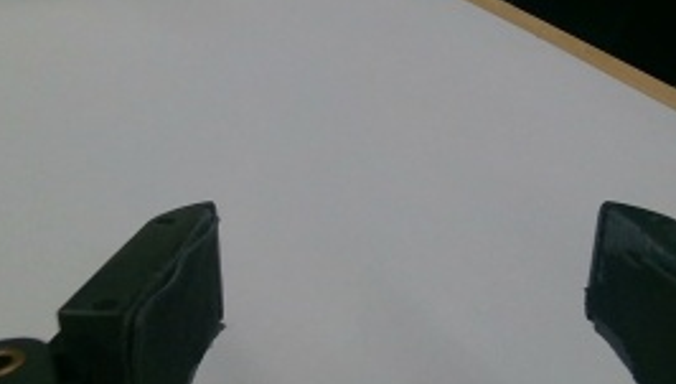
From the viewpoint of this photo, the spot at pixel 59,247 is nineteen centimetres away.
Seen from the camera, the spot at pixel 567,100 lies at a depth of thirty-five centimetres.
The spot at pixel 613,331 appears at a camera distance of nine centimetres.
Out of the spot at pixel 135,164 and the spot at pixel 16,52, closest to the camera is the spot at pixel 135,164.
The vector from the spot at pixel 59,247 to the spot at pixel 135,164 has a length of five centimetres.
Measured in 3D, the distance from the spot at pixel 654,364 to the spot at pixel 16,52 is thirty centimetres.
